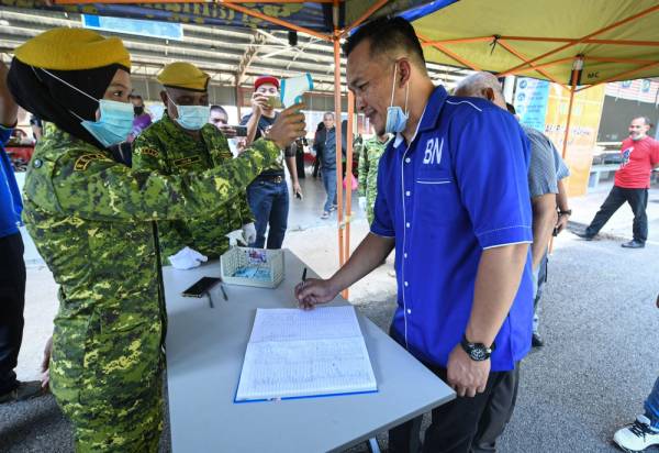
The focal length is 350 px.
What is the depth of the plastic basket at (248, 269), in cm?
144.5
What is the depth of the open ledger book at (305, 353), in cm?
90.1
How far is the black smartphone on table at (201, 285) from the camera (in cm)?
135.2
